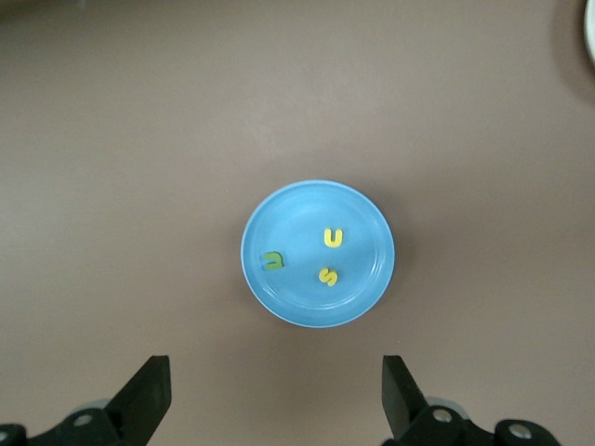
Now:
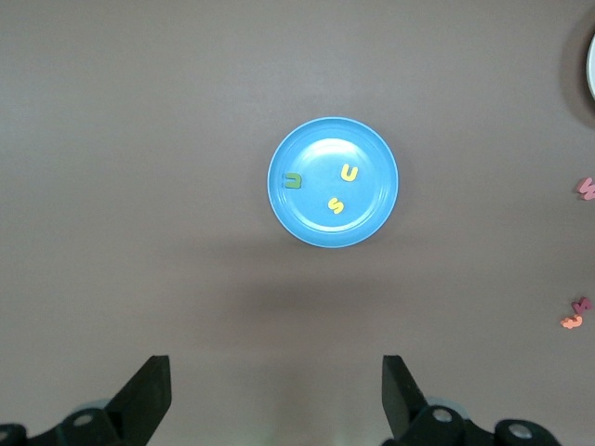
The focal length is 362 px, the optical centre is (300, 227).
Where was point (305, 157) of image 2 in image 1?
[280, 231]
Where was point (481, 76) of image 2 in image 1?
[461, 91]
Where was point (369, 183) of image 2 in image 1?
[359, 243]
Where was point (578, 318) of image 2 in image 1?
out of view
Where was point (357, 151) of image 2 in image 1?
[337, 211]
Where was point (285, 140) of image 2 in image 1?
[251, 220]
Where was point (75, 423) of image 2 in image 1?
on the gripper
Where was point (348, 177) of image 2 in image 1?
[333, 242]
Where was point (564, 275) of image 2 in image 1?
out of view
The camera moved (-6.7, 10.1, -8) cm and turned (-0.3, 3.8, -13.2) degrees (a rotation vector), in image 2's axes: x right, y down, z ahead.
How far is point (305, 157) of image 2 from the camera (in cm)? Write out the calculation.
In image 1: (280, 231)
Lens distortion: small
With the camera's turn undone = (280, 231) rotated by (0.3, -3.8, 13.2) degrees = (256, 222)
Shift in y = 222 − 157 = 65 px
Pixels from centre = 222 − 227 = -5 px
Depth = (focal length × move down − pixels from centre × move ahead) ÷ shift = (362 × 10.1 − (-5) × (-8)) ÷ 65 = (3656.2 − 40) ÷ 65 = 3616.2 ÷ 65 = 55.6 cm
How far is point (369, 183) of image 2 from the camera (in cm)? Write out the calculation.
In image 1: (359, 243)
Lens distortion: small
With the camera's turn undone = (359, 243) rotated by (0.3, -3.8, 13.2) degrees = (330, 251)
Shift in y = 251 − 183 = 68 px
Pixels from centre = 251 − 227 = 24 px
Depth = (focal length × move down − pixels from centre × move ahead) ÷ shift = (362 × 10.1 − 24 × (-8)) ÷ 68 = (3656.2 − (-192)) ÷ 68 = 3848.2 ÷ 68 = 56.6 cm
